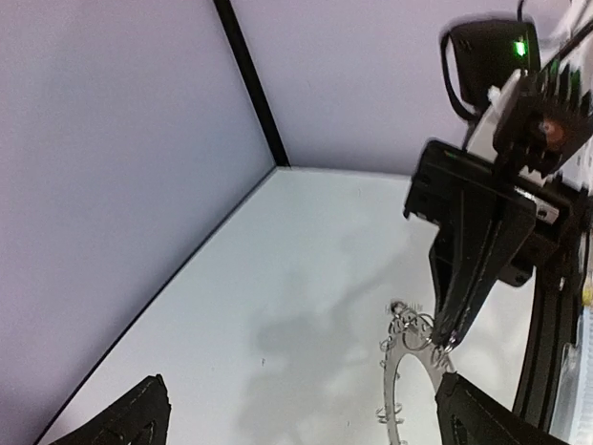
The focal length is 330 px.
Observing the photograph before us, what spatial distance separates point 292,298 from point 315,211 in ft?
0.785

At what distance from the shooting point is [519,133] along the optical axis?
4.39 inches

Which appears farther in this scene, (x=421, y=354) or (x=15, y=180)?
(x=15, y=180)

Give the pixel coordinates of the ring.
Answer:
(388, 380)

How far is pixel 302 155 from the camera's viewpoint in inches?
37.56

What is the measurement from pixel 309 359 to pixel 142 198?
477mm

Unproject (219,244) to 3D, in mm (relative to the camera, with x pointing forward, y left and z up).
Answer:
(754, 181, -53)

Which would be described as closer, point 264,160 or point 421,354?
point 421,354

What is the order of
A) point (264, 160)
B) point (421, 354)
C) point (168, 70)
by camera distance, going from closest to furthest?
point (421, 354)
point (168, 70)
point (264, 160)

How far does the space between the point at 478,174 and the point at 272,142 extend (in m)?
0.835

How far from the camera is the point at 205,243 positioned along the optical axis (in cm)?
80.3

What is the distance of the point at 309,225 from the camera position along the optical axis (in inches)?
27.86

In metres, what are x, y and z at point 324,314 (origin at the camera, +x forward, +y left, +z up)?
(0.522, -0.045, -0.151)

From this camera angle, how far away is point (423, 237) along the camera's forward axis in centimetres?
58.0

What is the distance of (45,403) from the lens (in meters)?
0.487

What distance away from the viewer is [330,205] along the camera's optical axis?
738mm

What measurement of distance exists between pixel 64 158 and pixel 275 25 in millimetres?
556

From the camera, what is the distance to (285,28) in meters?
0.685
